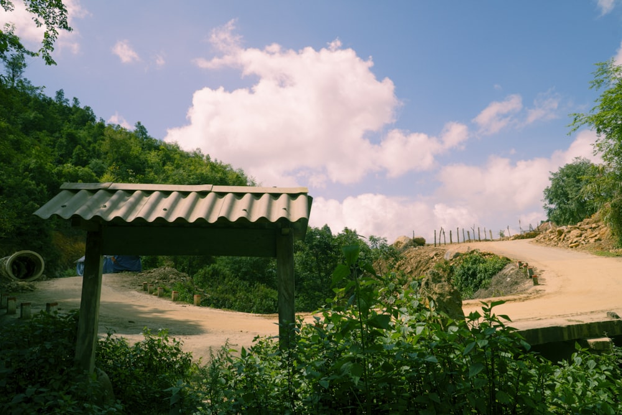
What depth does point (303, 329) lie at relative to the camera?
273cm

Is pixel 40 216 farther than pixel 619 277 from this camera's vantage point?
No

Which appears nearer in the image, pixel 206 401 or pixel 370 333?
pixel 370 333

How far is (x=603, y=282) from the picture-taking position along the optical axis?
13922 mm

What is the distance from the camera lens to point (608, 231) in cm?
2281

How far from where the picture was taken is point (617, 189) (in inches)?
743

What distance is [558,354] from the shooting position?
20.3 ft

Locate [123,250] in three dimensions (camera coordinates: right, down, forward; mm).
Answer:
(-1818, 416, 3680)

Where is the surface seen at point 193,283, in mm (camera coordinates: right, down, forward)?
(-6134, 3949, 19750)

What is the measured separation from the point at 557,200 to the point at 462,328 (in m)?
44.2

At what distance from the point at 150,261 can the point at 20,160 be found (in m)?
12.0

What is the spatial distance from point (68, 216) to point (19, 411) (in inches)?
56.7

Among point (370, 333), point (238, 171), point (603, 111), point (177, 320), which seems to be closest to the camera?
point (370, 333)

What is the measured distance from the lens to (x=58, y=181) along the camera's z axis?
31.7 metres

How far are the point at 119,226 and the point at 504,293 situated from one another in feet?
50.0

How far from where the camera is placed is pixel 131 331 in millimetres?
9211

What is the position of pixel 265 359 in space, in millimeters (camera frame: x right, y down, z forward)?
(-347, 1169, 2922)

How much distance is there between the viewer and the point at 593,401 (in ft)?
8.41

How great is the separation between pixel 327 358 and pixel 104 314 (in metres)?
11.5

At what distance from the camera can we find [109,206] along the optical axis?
3.41m

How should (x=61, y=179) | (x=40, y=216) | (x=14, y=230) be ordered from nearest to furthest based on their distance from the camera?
(x=40, y=216) < (x=14, y=230) < (x=61, y=179)

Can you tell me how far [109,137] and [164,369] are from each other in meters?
49.7

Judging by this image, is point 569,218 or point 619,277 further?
point 569,218
